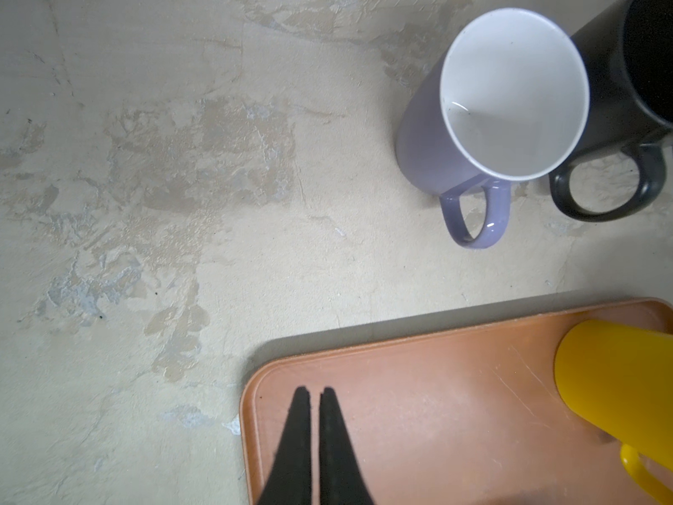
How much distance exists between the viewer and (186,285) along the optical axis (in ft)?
0.708

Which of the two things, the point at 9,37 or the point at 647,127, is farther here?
the point at 9,37

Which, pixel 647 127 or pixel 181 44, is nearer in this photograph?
pixel 647 127

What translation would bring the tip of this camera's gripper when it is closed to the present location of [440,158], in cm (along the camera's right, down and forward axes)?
(6.7, -10.1, 7.6)

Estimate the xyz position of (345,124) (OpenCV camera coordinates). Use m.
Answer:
(0.006, -0.098, 0.229)

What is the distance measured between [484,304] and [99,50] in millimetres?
362

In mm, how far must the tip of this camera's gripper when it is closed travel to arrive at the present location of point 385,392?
157

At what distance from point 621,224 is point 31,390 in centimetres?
50.2

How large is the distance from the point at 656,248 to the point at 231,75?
39.8cm

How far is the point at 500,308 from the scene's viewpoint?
0.821 feet

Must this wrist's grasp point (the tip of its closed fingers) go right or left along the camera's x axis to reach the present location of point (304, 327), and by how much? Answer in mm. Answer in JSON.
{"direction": "left", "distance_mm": 21}

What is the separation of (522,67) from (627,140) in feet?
0.243

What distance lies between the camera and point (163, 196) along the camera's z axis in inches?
8.36

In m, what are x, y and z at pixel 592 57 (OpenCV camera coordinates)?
(0.144, -0.103, 0.163)

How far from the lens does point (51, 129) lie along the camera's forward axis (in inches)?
7.91

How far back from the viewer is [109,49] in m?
0.205

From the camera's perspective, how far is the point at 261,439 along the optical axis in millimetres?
222

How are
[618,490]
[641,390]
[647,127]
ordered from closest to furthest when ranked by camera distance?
[647,127] → [641,390] → [618,490]

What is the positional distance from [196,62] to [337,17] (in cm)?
11.9

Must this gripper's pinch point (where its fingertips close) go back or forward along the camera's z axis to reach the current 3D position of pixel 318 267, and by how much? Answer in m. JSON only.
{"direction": "forward", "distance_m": 0.133}

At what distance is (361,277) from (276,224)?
0.263 ft

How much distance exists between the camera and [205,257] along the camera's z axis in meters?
0.217

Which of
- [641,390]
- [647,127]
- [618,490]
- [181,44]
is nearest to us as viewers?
[647,127]

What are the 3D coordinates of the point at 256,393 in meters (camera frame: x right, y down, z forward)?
(-0.063, 0.102, 0.221)

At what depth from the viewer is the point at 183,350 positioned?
21.7cm

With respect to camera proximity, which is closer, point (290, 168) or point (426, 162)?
point (426, 162)

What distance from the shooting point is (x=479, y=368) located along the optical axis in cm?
24.5
